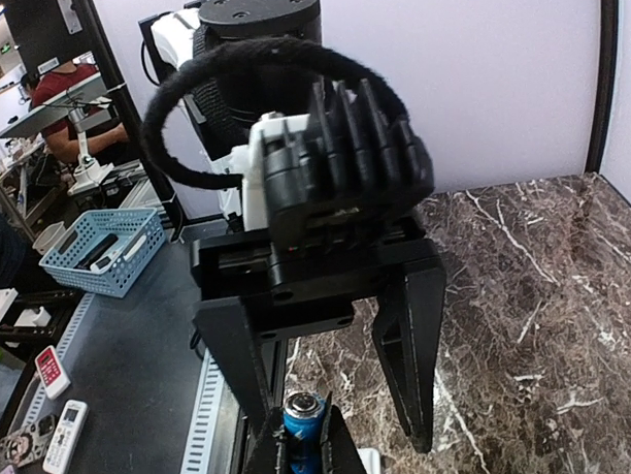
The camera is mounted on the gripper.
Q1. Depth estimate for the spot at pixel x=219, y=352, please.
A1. 4.7 in

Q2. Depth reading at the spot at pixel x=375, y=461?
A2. 12.8 in

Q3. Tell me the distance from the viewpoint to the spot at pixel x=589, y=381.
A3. 13.0 in

